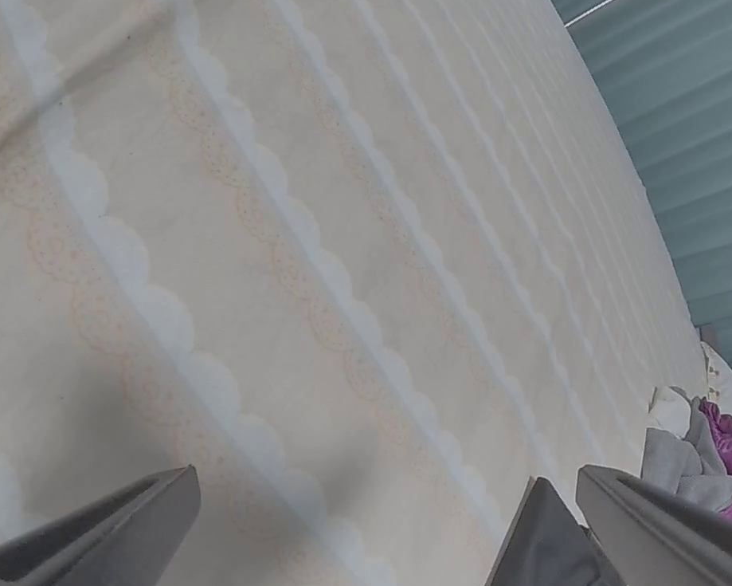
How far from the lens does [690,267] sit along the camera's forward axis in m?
1.342

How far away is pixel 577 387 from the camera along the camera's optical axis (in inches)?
13.70

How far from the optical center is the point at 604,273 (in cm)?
49.4

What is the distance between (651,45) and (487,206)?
1374mm

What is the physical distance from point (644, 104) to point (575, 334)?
1.314m

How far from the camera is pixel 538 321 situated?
0.323 meters

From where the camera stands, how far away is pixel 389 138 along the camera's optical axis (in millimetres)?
252

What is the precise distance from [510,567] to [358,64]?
332 millimetres

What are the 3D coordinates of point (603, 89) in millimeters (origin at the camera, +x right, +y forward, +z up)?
(841, 1232, 722)

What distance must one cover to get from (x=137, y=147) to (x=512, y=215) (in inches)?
11.51

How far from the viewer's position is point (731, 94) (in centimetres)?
97.9

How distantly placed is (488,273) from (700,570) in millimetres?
254

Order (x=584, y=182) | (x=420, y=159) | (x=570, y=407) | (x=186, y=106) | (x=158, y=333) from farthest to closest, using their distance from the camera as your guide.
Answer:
1. (x=584, y=182)
2. (x=570, y=407)
3. (x=420, y=159)
4. (x=186, y=106)
5. (x=158, y=333)

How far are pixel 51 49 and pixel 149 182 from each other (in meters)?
0.071

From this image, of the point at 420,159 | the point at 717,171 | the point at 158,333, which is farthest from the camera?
the point at 717,171

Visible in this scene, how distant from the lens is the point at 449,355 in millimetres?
239

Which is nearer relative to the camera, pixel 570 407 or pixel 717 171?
pixel 570 407

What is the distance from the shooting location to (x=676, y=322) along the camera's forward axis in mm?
848

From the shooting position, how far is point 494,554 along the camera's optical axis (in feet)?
0.723

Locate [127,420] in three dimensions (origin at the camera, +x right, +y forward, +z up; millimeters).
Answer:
(-78, 122, -42)

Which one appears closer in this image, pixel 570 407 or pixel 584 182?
pixel 570 407

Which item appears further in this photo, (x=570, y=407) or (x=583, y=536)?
(x=570, y=407)

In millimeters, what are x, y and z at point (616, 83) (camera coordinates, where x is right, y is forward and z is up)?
(876, 1197, 737)
